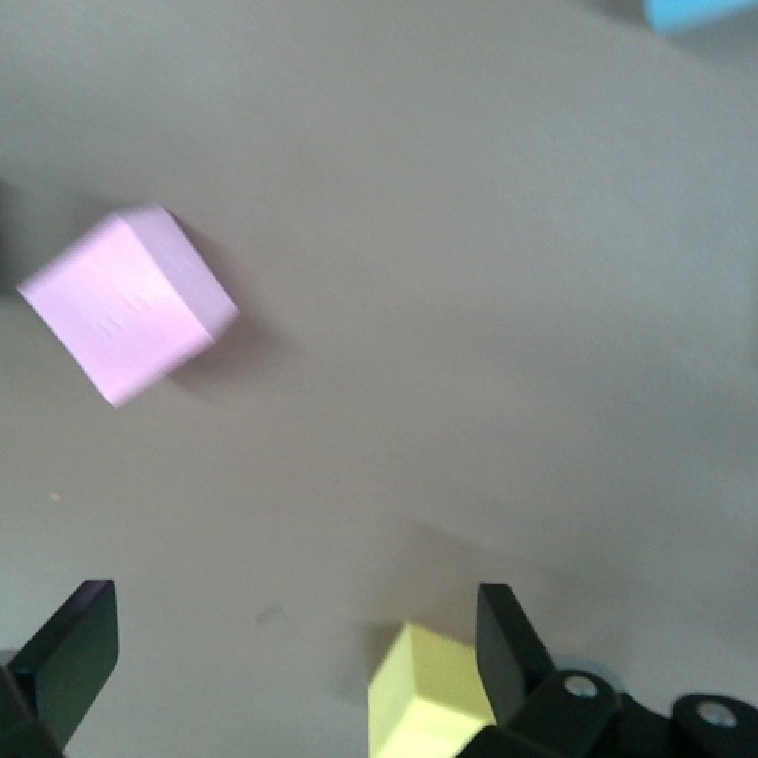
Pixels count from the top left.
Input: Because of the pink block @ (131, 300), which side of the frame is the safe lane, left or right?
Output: right
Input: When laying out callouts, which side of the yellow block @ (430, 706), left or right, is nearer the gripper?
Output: left
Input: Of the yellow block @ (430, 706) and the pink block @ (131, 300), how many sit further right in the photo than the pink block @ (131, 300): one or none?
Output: one
